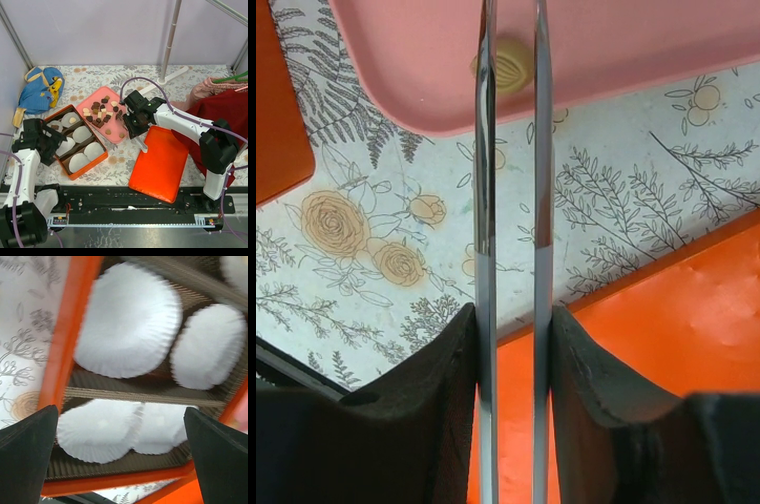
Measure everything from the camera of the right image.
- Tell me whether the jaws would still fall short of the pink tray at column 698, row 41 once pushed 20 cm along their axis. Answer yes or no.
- No.
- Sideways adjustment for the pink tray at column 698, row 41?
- 7 cm to the right.
